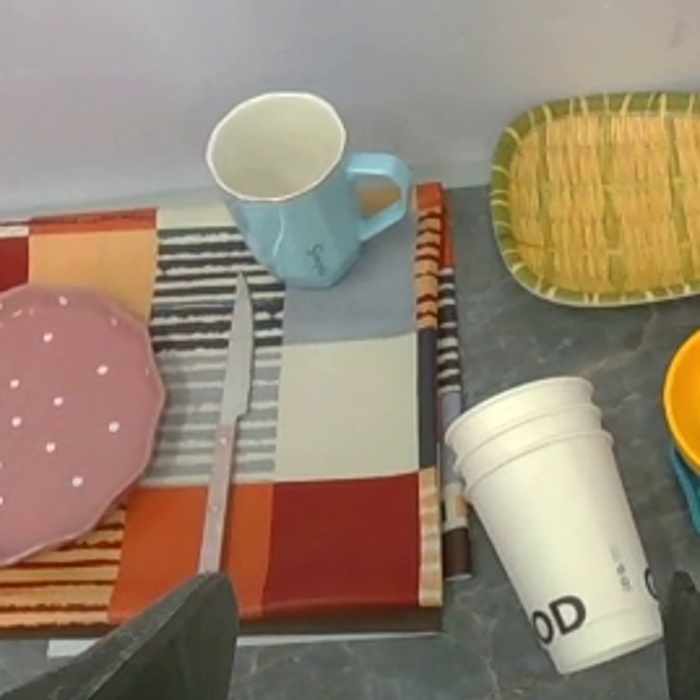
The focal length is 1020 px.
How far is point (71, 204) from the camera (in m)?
0.739
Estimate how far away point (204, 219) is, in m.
0.714
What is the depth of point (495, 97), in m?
0.687
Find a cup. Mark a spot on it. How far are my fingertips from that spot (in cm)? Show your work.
Where the fingertips would meet: at (447, 597), depth ~ 14.9 cm
Cup: at (277, 160), depth ~ 62.5 cm
Forward = object depth - fingertip depth = 62.5 - 14.9 = 47.6 cm
Right of the fingertips ~ -11.1 cm
Down from the fingertips ~ -20.2 cm
Distance = sqrt(forward**2 + right**2 + down**2) = sqrt(47.6**2 + (-11.1)**2 + (-20.2)**2) = 52.9 cm
